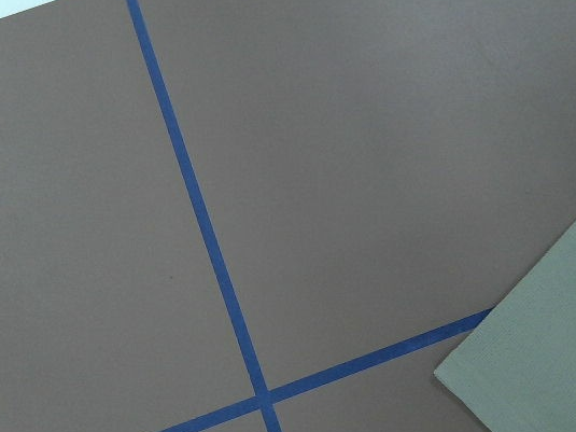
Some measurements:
Input: I'd like the distance from the camera to the point at (239,293). I need it in cm. A rough figure will do. Format: JSON
Output: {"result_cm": 39}
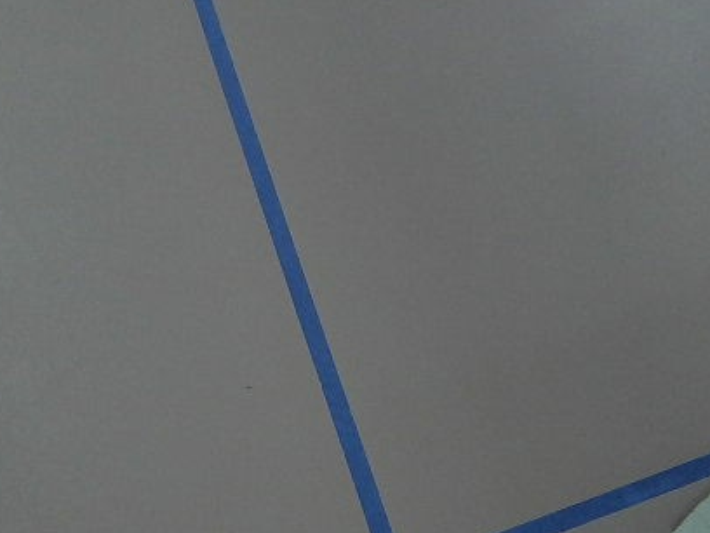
Input: I'd like the distance from the camera to the point at (176,337). I need it in cm. A rough figure will do. Format: JSON
Output: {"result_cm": 42}
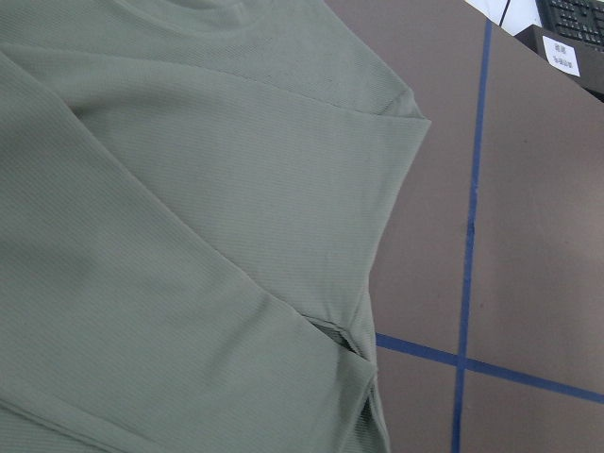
Input: I'd like the distance from the camera to the point at (142,436). I need it in cm. A rough figure will do. Format: JSON
Output: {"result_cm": 26}
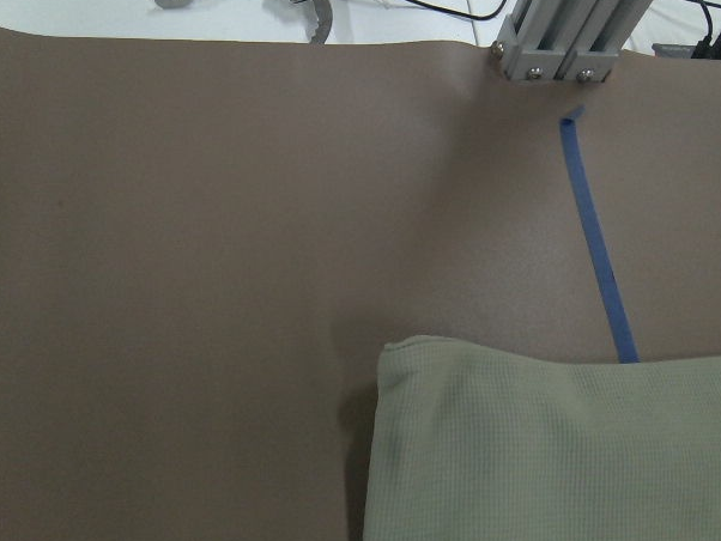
Input: I'd like the distance from the camera to the point at (601,403). I need it in cm. A rough figure will do. Format: JSON
Output: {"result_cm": 26}
